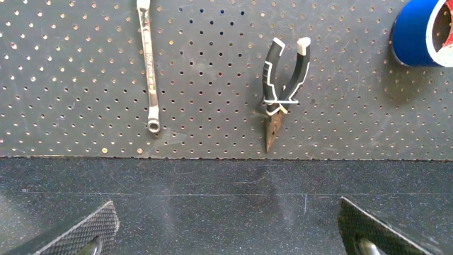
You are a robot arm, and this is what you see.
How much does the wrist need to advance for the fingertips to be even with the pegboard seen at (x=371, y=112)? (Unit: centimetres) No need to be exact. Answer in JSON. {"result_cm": 26}
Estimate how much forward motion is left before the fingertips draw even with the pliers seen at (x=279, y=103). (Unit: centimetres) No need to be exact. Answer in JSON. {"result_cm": 21}
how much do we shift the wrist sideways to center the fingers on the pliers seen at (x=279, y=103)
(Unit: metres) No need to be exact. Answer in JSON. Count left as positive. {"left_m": -0.06}
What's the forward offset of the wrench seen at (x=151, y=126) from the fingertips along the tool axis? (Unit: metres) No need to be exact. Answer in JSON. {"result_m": 0.22}
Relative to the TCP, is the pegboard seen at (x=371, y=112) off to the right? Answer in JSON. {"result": true}
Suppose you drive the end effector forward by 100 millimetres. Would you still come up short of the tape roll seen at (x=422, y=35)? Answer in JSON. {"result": true}
